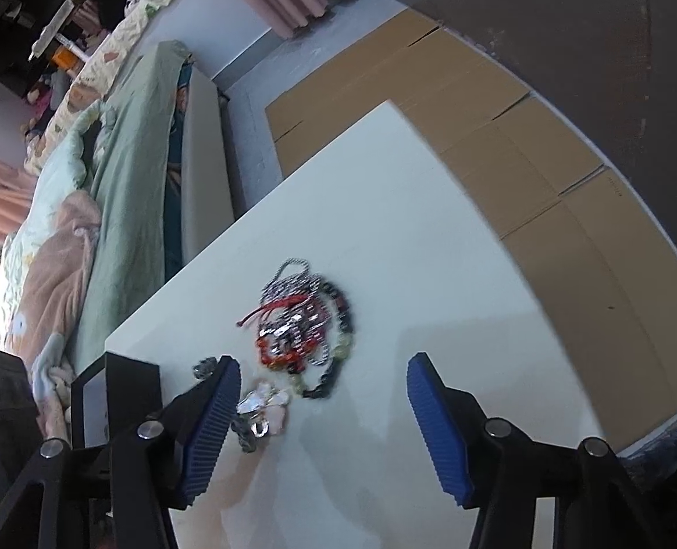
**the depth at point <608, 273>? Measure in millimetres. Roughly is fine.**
I'd say 485 millimetres.

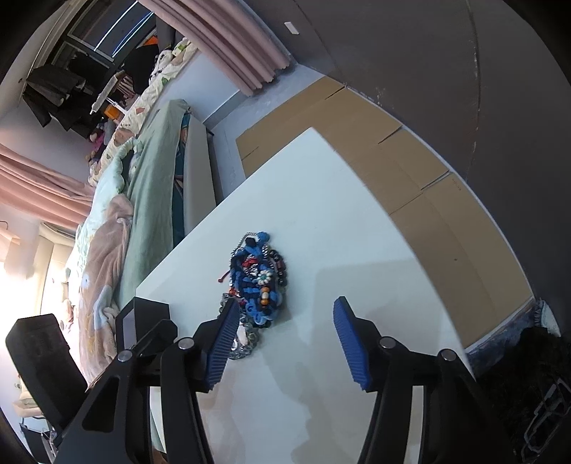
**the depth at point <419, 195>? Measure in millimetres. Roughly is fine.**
I'd say 558 millimetres.

